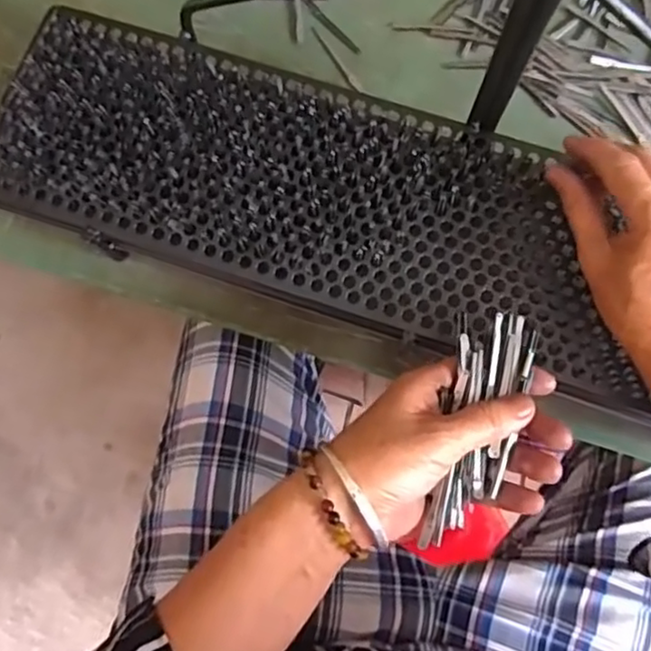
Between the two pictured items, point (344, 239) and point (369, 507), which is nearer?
point (369, 507)

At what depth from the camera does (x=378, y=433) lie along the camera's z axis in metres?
0.319

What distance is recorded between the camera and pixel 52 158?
0.417 meters

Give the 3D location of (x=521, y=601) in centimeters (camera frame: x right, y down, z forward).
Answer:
(14.3, 19.7, 47.7)

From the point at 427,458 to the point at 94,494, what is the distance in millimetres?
923

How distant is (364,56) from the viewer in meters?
0.490

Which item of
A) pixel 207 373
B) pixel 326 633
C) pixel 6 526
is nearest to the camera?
pixel 326 633

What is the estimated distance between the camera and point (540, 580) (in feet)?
1.580

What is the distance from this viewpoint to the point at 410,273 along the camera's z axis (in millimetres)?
392

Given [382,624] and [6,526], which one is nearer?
[382,624]

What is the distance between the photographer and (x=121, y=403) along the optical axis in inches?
44.03

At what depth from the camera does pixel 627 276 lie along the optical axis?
0.323 metres

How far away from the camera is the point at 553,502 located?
543 millimetres

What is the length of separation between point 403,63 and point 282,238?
200mm

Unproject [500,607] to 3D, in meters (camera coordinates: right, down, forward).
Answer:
(0.127, 0.199, 0.475)

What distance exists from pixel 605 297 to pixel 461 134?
140 millimetres

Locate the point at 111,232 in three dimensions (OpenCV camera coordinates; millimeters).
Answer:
(-136, -62, 416)

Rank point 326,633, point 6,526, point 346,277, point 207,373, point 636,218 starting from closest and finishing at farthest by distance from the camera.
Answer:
point 636,218 < point 346,277 < point 326,633 < point 207,373 < point 6,526

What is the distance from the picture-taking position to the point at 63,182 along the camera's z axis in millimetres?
415

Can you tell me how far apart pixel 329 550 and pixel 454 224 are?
0.201 metres

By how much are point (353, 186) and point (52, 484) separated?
35.63 inches

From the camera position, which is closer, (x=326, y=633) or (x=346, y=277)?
(x=346, y=277)

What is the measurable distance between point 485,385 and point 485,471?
0.149 ft
